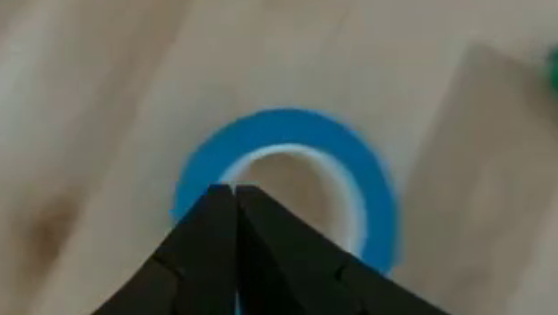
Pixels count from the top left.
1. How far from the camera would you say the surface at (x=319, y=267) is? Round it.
It's roughly 0.08 m from the lens.
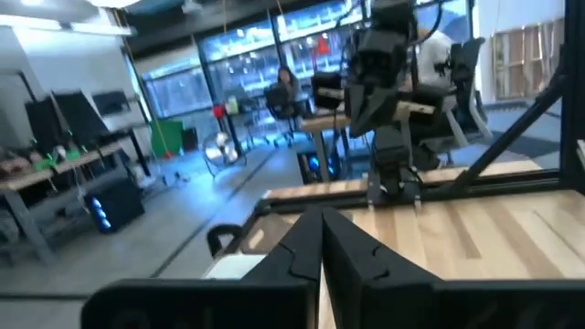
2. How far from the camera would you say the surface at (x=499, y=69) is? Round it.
It's roughly 3.46 m from the lens.
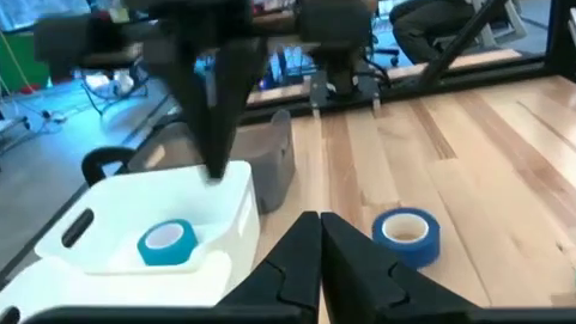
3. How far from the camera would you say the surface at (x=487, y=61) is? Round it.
It's roughly 0.71 m from the lens.
